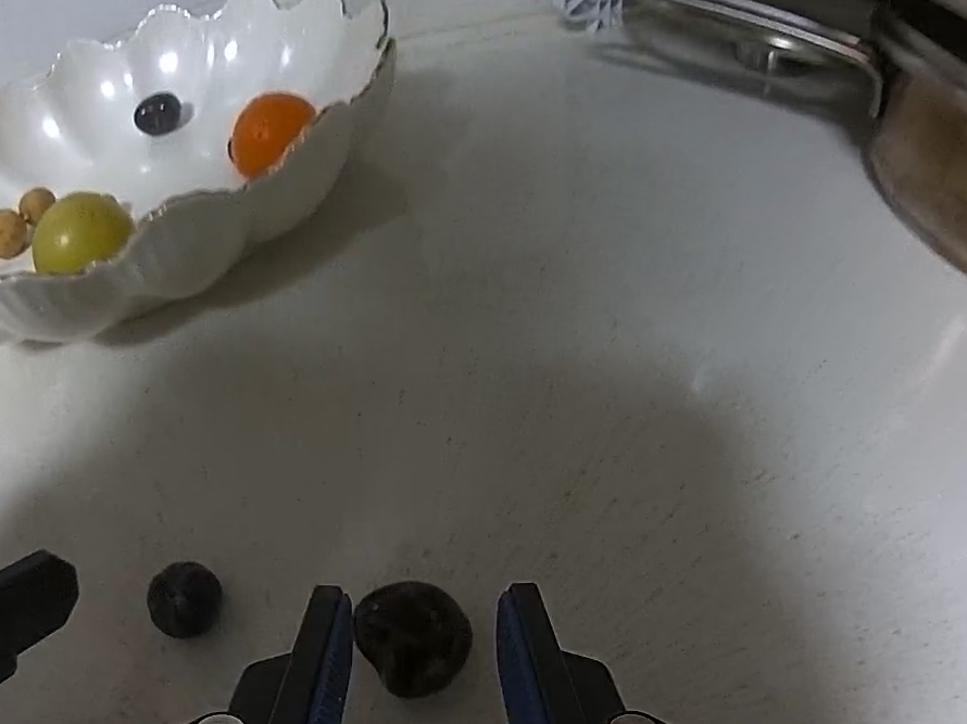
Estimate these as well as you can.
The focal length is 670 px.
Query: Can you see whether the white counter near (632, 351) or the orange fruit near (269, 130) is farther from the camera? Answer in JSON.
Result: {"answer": "orange fruit"}
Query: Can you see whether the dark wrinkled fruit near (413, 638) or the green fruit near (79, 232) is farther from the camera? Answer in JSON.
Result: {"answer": "green fruit"}
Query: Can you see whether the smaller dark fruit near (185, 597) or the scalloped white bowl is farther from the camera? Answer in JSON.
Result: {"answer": "scalloped white bowl"}
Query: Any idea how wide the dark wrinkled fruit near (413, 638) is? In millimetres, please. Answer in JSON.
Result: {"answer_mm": 26}
